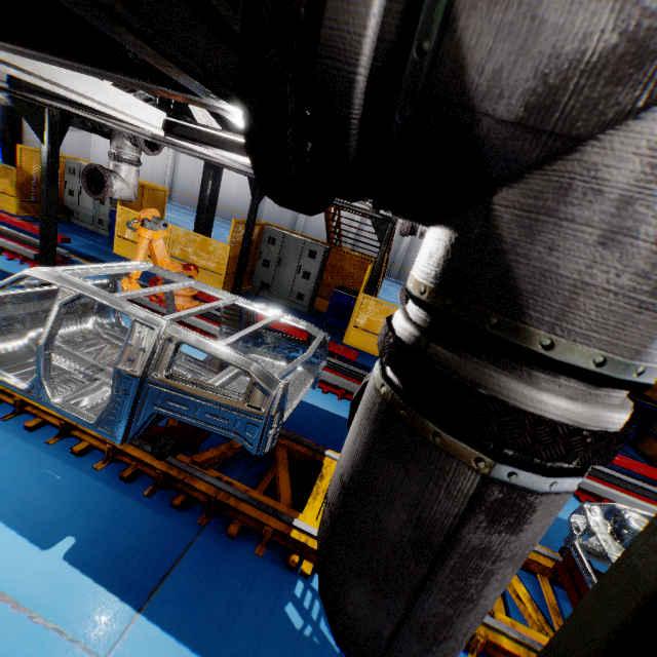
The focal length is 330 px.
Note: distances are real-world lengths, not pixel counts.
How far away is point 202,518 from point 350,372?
13.6 ft

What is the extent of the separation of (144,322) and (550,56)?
325 cm

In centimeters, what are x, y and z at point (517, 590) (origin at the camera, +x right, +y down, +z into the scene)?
(200, 276, 346)

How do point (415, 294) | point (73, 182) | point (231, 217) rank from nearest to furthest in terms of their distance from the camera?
point (415, 294) → point (73, 182) → point (231, 217)

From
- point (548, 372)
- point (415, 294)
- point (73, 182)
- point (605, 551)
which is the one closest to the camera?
point (548, 372)

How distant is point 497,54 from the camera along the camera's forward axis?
0.43 metres

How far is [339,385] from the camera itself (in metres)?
6.24

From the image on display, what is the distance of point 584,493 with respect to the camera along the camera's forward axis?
563cm

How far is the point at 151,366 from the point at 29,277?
1736 millimetres

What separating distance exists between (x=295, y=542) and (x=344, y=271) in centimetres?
850

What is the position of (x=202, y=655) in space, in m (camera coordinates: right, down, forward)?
(-0.92, 2.39, 2.40)

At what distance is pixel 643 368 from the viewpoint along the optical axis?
0.51m

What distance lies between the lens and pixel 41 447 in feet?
11.6

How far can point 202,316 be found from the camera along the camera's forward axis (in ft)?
24.4

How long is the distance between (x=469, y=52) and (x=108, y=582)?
12.4 feet

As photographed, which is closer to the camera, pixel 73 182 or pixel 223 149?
pixel 223 149

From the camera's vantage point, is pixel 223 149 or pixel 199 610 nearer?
pixel 199 610

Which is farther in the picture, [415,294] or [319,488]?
[319,488]

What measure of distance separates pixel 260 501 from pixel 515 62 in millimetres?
3809

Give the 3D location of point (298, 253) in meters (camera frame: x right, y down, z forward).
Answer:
(-0.95, -2.36, 10.27)

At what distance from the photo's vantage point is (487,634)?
291 cm

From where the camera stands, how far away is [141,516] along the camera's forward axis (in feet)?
10.4

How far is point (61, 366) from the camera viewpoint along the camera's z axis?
4270 millimetres
